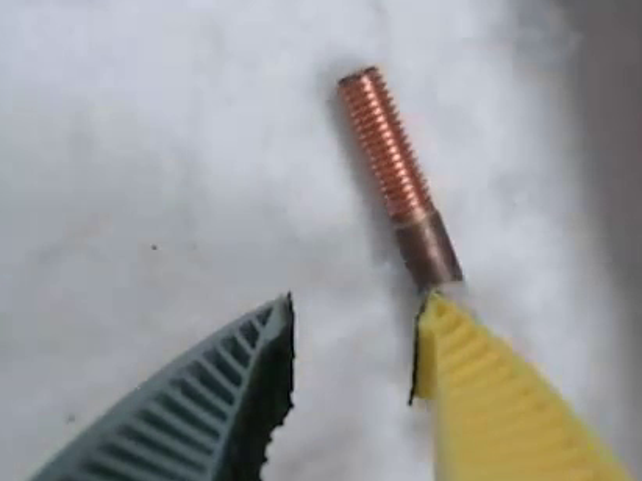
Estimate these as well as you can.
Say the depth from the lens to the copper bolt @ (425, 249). The depth is 130 mm.
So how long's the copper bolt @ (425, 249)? It measures roughly 43 mm.
